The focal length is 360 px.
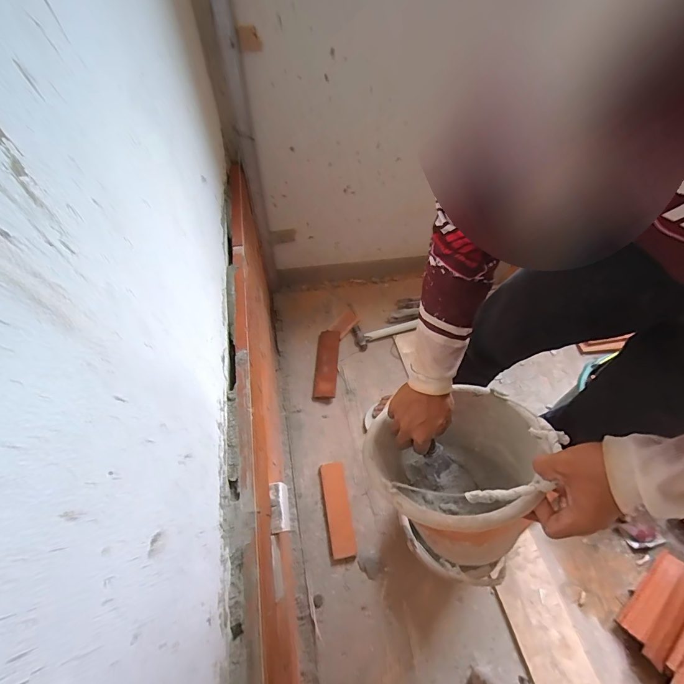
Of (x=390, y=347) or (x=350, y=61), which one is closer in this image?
(x=350, y=61)

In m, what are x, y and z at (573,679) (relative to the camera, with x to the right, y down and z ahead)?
(0.540, 0.787, 0.832)

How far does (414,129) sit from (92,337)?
95.5cm

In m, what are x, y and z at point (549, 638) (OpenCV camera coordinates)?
(0.499, 0.715, 0.860)

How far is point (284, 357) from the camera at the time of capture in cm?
115.2

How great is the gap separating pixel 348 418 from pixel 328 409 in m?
0.068

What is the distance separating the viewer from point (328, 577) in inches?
35.39

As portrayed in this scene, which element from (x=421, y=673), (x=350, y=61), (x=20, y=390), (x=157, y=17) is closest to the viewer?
(x=20, y=390)

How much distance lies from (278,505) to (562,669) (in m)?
0.805

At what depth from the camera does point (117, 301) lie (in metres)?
0.242

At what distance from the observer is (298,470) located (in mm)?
1013

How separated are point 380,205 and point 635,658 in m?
1.325

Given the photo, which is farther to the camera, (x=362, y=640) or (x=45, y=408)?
(x=362, y=640)

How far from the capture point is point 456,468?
0.601 m

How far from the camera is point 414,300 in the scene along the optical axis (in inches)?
49.50

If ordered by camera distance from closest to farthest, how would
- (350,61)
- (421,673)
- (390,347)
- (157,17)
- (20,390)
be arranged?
(20,390) → (157,17) → (350,61) → (421,673) → (390,347)

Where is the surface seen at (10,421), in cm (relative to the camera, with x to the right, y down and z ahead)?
(-13.5, 3.3, 14.5)

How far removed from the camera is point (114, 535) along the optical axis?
210 mm

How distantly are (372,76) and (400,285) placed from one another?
2.162ft

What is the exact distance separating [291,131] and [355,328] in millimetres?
634

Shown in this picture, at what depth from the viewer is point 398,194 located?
106.1 centimetres

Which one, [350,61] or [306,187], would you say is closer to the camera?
[350,61]

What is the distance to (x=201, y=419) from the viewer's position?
398 millimetres
